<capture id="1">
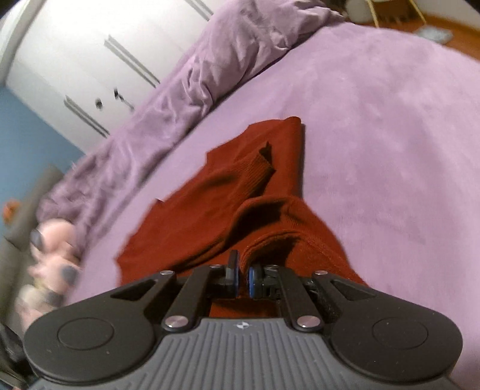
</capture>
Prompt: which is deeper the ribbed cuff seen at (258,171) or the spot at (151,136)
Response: The spot at (151,136).

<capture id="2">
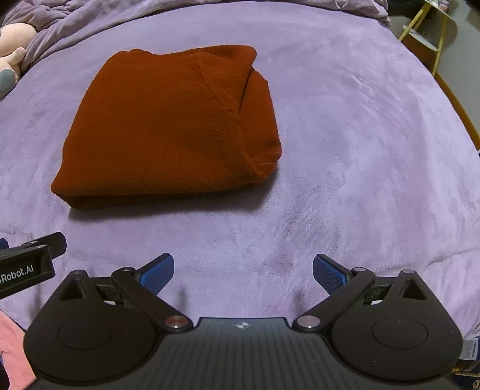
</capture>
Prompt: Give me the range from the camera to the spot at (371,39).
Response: 382 mm.

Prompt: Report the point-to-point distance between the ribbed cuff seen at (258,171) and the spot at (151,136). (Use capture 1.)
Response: 536 mm.

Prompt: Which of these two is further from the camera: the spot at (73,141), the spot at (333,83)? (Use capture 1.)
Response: The spot at (73,141).

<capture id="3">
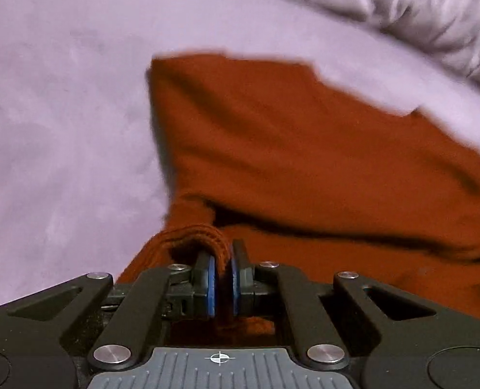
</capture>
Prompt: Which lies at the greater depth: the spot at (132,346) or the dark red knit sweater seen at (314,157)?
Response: The dark red knit sweater seen at (314,157).

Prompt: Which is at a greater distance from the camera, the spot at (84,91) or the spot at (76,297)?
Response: The spot at (84,91).

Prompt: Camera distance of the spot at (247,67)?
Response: 339 mm.

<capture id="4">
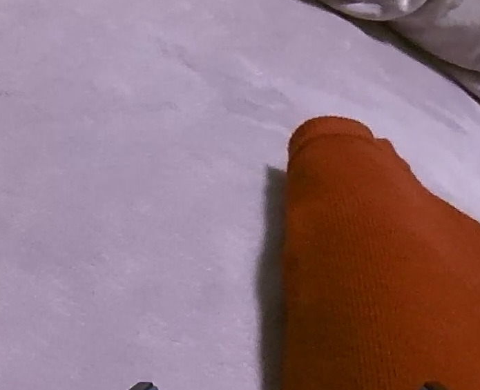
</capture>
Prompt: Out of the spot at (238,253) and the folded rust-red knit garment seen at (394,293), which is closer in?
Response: The folded rust-red knit garment seen at (394,293).

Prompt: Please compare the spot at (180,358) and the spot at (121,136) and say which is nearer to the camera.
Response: The spot at (180,358).

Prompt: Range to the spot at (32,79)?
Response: 252 mm.

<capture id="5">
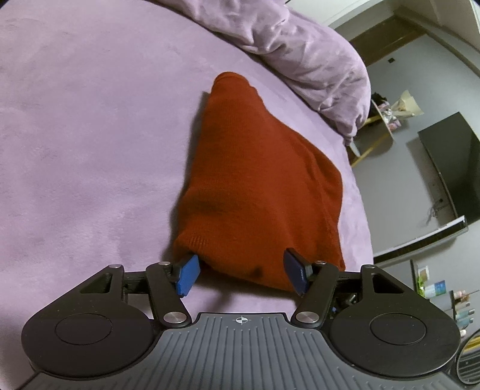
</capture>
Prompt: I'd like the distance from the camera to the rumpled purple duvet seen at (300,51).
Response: 464 mm.

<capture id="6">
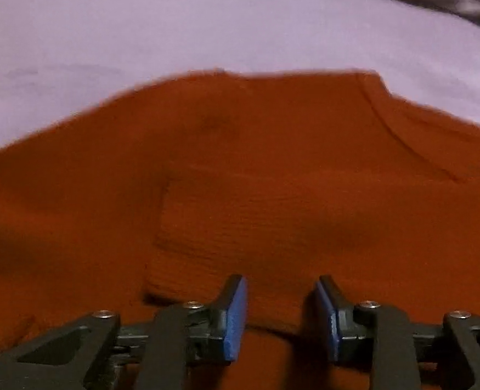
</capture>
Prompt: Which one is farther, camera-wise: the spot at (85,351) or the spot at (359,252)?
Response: The spot at (359,252).

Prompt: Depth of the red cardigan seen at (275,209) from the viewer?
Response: 188 mm.

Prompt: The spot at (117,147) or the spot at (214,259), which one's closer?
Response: The spot at (214,259).

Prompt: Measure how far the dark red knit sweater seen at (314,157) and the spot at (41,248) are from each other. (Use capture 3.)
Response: 214 mm.

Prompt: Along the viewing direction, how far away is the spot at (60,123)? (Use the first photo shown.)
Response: 1762 mm.

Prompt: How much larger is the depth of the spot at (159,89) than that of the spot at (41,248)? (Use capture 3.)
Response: 97 mm.

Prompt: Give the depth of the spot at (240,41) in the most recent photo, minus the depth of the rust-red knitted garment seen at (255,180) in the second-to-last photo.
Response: 111 mm.

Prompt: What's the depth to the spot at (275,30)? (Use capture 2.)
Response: 370 mm.

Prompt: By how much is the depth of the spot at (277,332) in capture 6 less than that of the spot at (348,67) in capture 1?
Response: 137 mm.

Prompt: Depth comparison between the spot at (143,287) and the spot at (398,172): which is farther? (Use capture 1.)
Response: The spot at (398,172).

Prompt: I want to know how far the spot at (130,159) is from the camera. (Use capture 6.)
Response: 199 mm.

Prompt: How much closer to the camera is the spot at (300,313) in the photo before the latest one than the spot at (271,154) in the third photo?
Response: 206 mm.

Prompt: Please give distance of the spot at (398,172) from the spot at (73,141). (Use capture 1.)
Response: 2852 mm.

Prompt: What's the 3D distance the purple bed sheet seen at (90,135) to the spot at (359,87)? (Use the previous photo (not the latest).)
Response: 718 mm.

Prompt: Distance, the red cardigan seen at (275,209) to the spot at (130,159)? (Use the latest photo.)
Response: 76 mm.

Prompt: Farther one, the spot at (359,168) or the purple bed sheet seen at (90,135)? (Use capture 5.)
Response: The spot at (359,168).

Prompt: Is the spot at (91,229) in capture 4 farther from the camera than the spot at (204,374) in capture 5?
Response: Yes.

